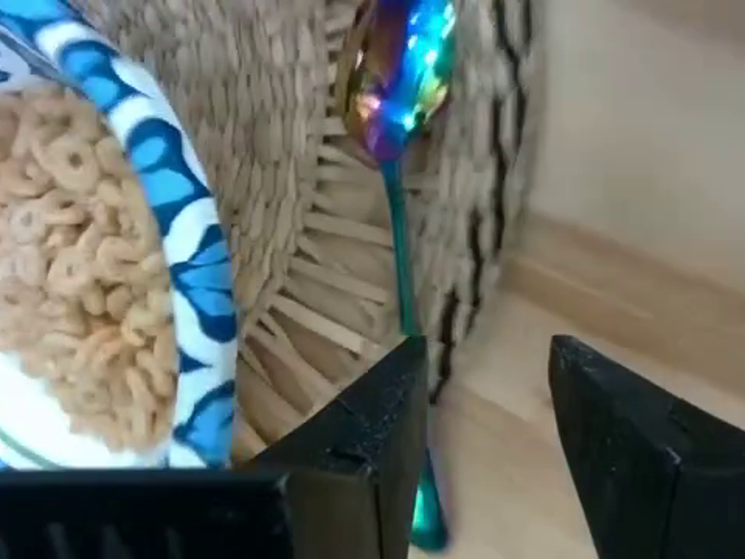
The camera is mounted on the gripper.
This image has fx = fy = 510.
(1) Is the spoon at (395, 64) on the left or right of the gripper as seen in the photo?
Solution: Relative to my fingers, the spoon at (395, 64) is on my left.
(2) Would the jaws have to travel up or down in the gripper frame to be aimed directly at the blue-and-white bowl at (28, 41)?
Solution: To aim directly at the blue-and-white bowl at (28, 41), the end effector must shift, in its own frame, up.
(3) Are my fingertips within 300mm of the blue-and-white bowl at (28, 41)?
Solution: Yes.
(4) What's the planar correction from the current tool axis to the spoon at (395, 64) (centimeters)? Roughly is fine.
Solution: Aligning the claw with the spoon at (395, 64) in the gripper's frame takes 2cm left and 6cm up.
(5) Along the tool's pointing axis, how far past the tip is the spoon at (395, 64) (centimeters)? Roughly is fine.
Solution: Projected onto the approach axis, the distance from the fingertips to the spoon at (395, 64) comes to 5cm.
